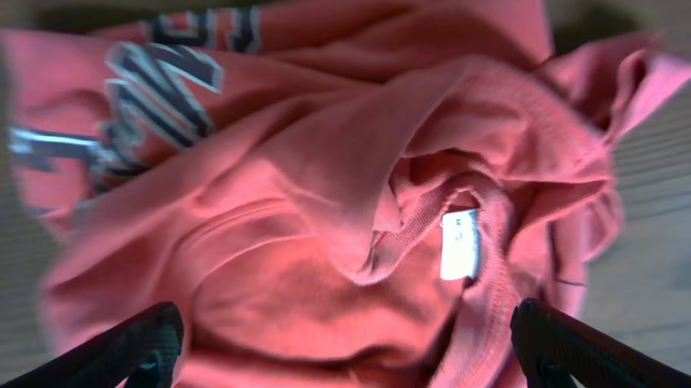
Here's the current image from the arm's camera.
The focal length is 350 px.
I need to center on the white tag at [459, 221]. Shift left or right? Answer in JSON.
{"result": "right"}

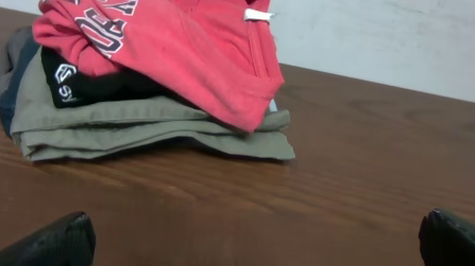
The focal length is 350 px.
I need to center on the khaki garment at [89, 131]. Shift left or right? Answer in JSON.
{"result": "left"}

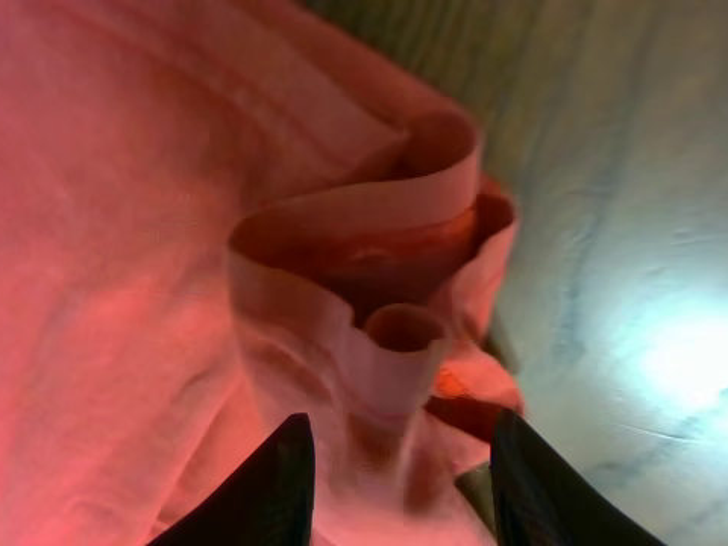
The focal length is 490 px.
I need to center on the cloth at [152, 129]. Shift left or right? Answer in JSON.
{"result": "left"}

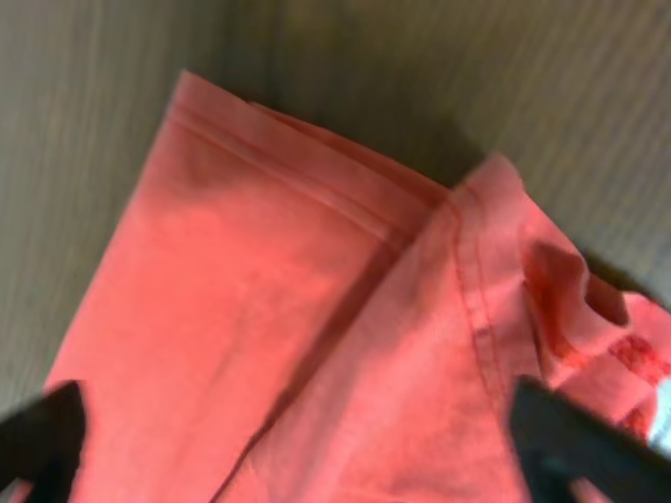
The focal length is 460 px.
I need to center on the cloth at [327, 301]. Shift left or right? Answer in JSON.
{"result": "right"}

